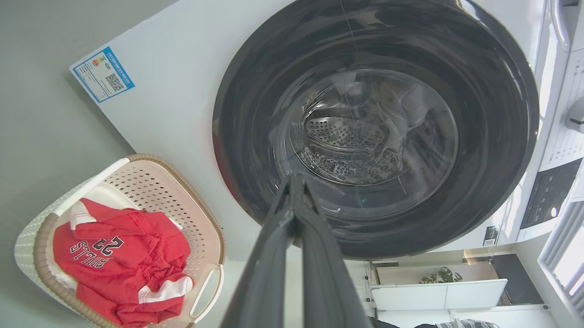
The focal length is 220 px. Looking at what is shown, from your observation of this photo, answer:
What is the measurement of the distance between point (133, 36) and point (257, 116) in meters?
0.21

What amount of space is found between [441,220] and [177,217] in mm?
529

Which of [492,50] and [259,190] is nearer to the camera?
[492,50]

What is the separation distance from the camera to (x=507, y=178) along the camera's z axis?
316 millimetres

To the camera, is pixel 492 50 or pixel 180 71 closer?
pixel 492 50

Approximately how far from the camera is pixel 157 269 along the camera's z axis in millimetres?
430

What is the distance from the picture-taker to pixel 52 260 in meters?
0.30

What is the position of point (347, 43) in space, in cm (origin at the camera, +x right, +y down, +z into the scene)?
(6.8, -16.1, 27.3)

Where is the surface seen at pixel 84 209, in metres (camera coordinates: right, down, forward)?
(-0.322, 0.056, 0.332)

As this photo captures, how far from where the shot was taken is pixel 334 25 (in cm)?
25.9

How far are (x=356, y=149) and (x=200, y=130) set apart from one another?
0.946ft

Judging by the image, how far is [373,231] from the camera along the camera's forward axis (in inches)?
18.71

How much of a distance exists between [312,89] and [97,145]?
0.43m

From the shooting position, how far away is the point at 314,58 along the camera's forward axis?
0.30 m

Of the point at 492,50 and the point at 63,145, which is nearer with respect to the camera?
the point at 492,50

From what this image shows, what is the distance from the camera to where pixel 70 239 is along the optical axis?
1.047 feet

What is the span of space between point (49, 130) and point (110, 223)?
0.20 m

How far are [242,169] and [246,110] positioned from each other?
0.11 meters

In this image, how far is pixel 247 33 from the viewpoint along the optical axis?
289 millimetres

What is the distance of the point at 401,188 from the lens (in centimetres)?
43.3

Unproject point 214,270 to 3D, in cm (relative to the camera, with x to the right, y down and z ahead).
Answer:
(-17.2, 21.4, 48.8)
